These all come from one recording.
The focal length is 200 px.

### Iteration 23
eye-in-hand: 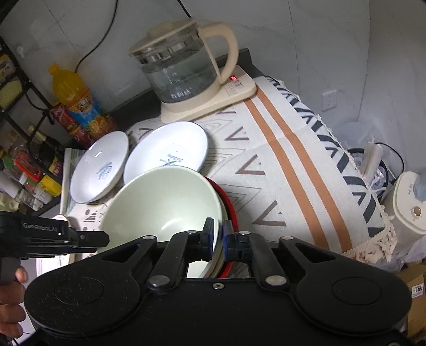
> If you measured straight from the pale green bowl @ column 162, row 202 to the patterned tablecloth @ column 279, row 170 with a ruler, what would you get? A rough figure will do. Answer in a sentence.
The patterned tablecloth @ column 279, row 170 lies at a distance from the pale green bowl @ column 162, row 202 of about 17 cm.
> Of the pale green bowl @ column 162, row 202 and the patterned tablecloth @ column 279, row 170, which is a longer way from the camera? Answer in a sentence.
Between the pale green bowl @ column 162, row 202 and the patterned tablecloth @ column 279, row 170, the greater distance from the camera belongs to the patterned tablecloth.
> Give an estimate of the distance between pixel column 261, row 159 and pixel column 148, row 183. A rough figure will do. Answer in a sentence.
Pixel column 261, row 159 and pixel column 148, row 183 sit about 17 cm from each other.

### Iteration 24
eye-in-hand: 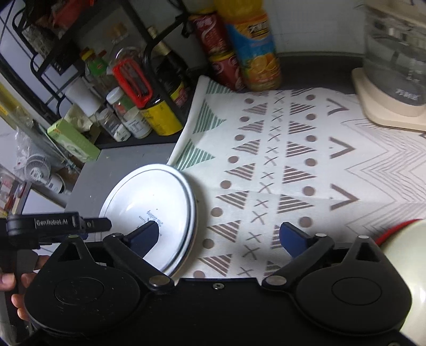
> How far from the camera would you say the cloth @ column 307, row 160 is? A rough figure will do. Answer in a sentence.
The camera is separated from the cloth @ column 307, row 160 by 26 cm.

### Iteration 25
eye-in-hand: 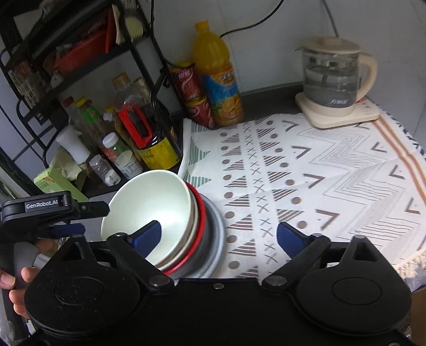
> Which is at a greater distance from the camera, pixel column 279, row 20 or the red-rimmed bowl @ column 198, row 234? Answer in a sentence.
Looking at pixel column 279, row 20 and the red-rimmed bowl @ column 198, row 234, the one further back is pixel column 279, row 20.
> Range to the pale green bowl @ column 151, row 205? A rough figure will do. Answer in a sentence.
The distance between the lens and the pale green bowl @ column 151, row 205 is 29 cm.
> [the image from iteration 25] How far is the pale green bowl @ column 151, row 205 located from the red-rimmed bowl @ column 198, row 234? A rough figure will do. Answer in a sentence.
The distance of the pale green bowl @ column 151, row 205 from the red-rimmed bowl @ column 198, row 234 is about 11 cm.
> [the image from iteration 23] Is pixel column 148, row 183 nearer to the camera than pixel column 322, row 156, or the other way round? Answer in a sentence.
Depth-wise, of pixel column 322, row 156 and pixel column 148, row 183, the nearer is pixel column 148, row 183.
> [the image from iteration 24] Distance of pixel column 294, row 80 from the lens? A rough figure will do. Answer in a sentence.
Pixel column 294, row 80 lies at roughly 35 cm from the camera.
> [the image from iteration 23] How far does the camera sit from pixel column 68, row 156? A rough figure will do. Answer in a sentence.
Pixel column 68, row 156 sits 42 cm from the camera.
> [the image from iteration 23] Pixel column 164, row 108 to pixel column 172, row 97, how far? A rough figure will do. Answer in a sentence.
distance from pixel column 164, row 108 to pixel column 172, row 97 is roughly 7 cm
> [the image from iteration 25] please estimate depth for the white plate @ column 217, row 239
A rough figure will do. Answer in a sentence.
The distance from the camera to the white plate @ column 217, row 239 is 28 cm.
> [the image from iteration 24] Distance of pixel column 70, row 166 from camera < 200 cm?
yes
